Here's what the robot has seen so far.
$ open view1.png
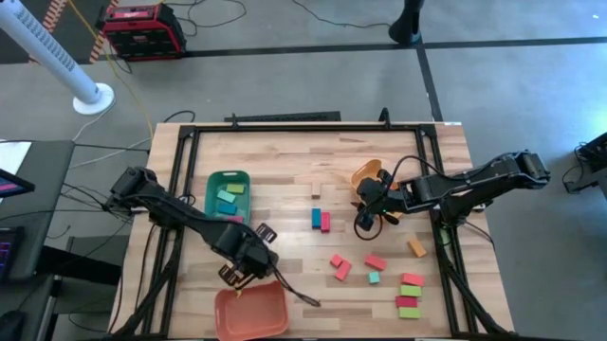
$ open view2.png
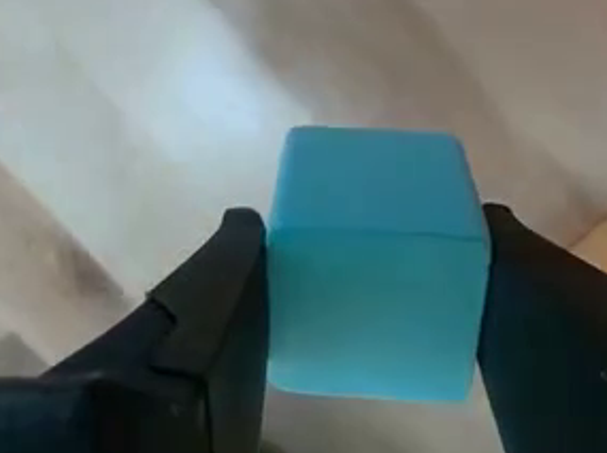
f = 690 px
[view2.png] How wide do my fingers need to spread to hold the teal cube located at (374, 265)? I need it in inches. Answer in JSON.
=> {"result_in": 1.1}
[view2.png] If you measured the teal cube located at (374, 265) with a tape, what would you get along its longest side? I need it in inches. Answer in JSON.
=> {"result_in": 1.6}
